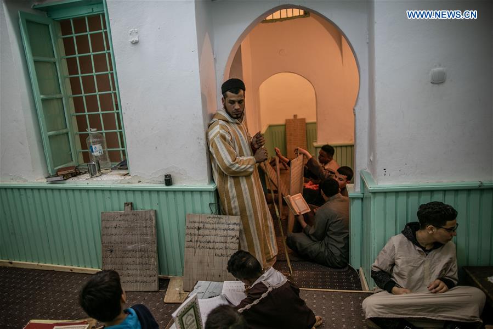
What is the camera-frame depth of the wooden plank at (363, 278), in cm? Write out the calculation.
Edges: (360, 267), (366, 291)
Actual size across the line of sight ≈ 25.3 cm
Apparent size = √((366 - 360)² + (291 - 267)²) = 25 px
Focal length ≈ 370 px
Distance = focal length × actual size / apparent size = 370 × 25.3 / 25 = 374.4 cm
